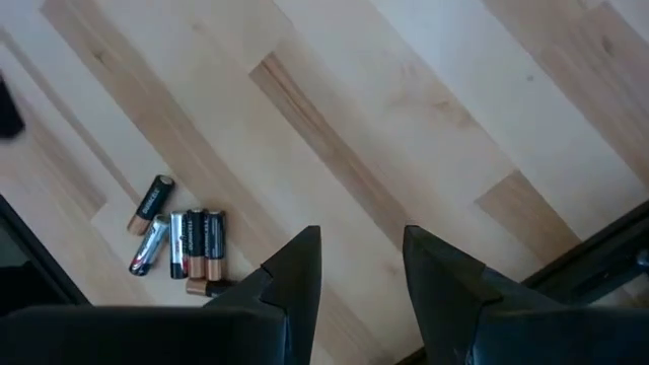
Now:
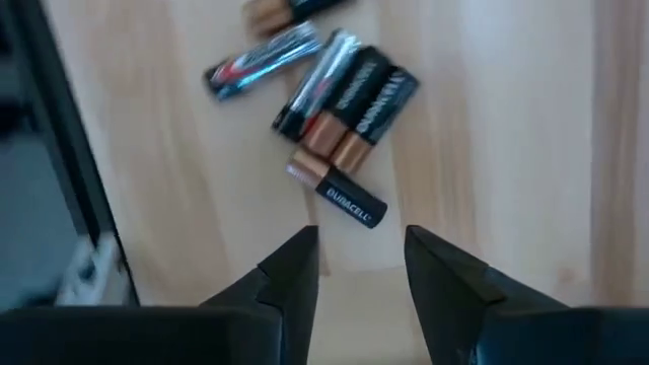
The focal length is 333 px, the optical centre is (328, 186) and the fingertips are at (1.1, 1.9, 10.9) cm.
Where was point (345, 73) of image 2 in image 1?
[185, 231]
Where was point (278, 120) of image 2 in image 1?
[171, 272]
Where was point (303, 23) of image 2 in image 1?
[154, 219]
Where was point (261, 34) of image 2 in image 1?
[140, 235]
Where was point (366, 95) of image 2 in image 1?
[200, 236]
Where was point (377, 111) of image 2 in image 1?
[207, 240]
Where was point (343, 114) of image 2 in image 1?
[195, 251]
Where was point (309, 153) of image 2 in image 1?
[194, 280]
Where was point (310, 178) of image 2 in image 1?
[201, 293]
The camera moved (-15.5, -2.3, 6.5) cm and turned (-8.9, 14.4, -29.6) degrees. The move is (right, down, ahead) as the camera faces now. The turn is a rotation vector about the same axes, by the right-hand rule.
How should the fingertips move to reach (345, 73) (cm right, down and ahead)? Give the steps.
Match in image 1: (185, 231)
Lens distortion: small
Corrected for the turn = (185, 231) rotated by (8.9, -14.4, 29.6) degrees = (83, 71)
Shift in x = 83 - 345 = -262 px
Pixels from centre = 83 - 328 = -245 px
Depth = (focal length * move right - pixels from centre * move ahead) / shift = (333 * (-15.5) - (-245) * 6.5) / (-262) = (-5161.5 - (-1592.5)) / (-262) = -3569 / (-262) = 13.6 cm
Right of the camera = (x - centre x) * depth / focal length = (345 - 328) * 13.6 / 333 = 0.7 cm
Down from the camera = (y - centre y) * depth / focal length = (73 - 186) * 13.6 / 333 = -4.6 cm
Offset = (right, down, depth) - fingertips = (0.7, -4.6, 13.6) - (1.1, 1.9, 10.9) = (-0.4, -6.5, 2.7) cm
Between the fingers? no
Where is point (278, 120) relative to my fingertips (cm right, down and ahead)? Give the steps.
Match in image 1: (171, 272)
Lens distortion: small
Corrected for the turn = (171, 272) rotated by (8.9, -14.4, 29.6) degrees = (44, 104)
Shift in x = 44 - 278 = -234 px
Pixels from centre = 44 - 328 = -284 px
Depth = (focal length * move right - pixels from centre * move ahead) / shift = (333 * (-15.5) - (-284) * 6.5) / (-234) = (-5161.5 - (-1846)) / (-234) = -3315.5 / (-234) = 14.2 cm
Right of the camera = (x - centre x) * depth / focal length = (278 - 328) * 14.2 / 333 = -2.1 cm
Down from the camera = (y - centre y) * depth / focal length = (120 - 186) * 14.2 / 333 = -2.8 cm
Offset = (right, down, depth) - fingertips = (-2.1, -2.8, 14.2) - (1.1, 1.9, 10.9) = (-3.2, -4.7, 3.3) cm
Between the fingers? no
